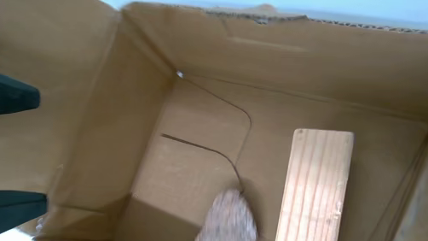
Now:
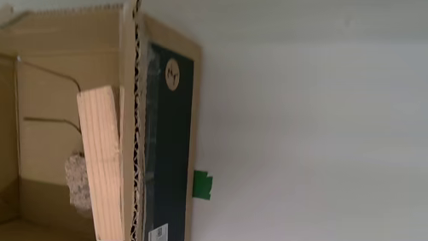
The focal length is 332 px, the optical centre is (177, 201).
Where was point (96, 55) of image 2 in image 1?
[287, 97]
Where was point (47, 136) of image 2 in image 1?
[186, 162]
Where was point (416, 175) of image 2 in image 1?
out of view
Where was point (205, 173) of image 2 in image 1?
out of view
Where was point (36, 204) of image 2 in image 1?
[138, 232]
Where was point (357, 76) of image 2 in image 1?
out of view
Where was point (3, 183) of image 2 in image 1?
[114, 196]
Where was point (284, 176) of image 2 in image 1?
out of view
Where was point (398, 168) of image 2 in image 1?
out of view
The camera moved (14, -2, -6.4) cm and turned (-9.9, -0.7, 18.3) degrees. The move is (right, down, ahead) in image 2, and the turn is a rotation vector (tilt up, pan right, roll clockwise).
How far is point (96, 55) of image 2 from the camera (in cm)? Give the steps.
Same point in image 1: (287, 97)
Lens distortion: small
With the camera's turn undone = (287, 97) rotated by (9.9, 0.7, -18.3) degrees = (250, -4)
Parallax in x = 250 - 96 = 154 px
Pixels from centre = 250 - 177 = 73 px
Depth = (focal length * move right - pixels from centre * move ahead) / parallax = (332 * 14 - 73 * (-6.4)) / 154 = (4648 - (-467.2)) / 154 = 5115.2 / 154 = 33.2 cm
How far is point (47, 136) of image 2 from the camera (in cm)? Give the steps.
Same point in image 1: (186, 162)
Lens distortion: small
With the camera's turn undone = (186, 162) rotated by (9.9, 0.7, -18.3) degrees = (168, 101)
Parallax in x = 168 - 47 = 121 px
Pixels from centre = 168 - 177 = -9 px
Depth = (focal length * move right - pixels from centre * move ahead) / parallax = (332 * 14 - (-9) * (-6.4)) / 121 = (4648 - 57.6) / 121 = 4590.4 / 121 = 37.9 cm
